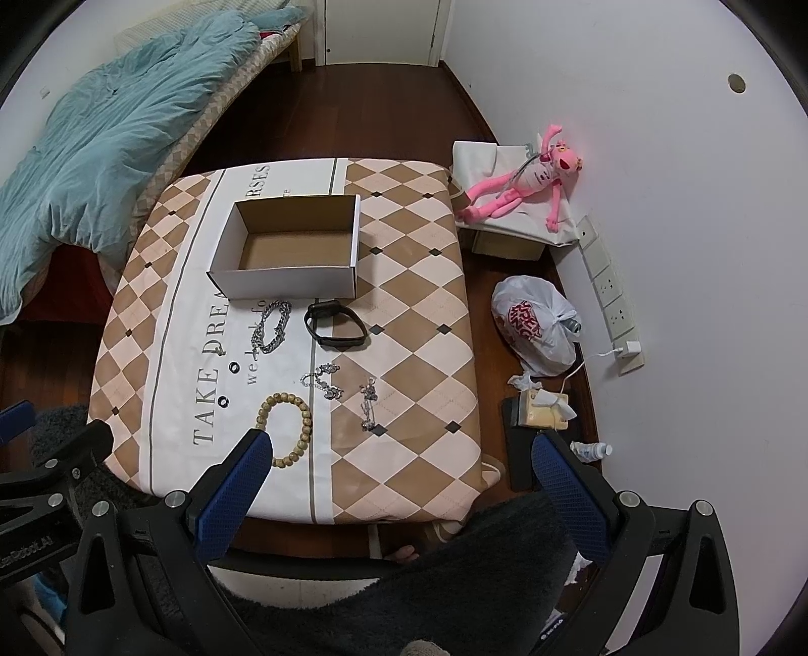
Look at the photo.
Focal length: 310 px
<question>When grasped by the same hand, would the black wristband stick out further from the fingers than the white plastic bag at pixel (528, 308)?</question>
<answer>no</answer>
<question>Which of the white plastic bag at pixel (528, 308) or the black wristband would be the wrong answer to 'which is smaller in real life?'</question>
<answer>the white plastic bag</answer>
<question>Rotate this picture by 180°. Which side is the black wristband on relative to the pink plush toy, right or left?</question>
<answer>right</answer>
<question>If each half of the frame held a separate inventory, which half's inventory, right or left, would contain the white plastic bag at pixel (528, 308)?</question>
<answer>right</answer>
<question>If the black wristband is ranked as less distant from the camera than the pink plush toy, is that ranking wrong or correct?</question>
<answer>correct</answer>
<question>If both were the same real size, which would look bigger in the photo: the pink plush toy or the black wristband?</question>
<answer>the black wristband</answer>
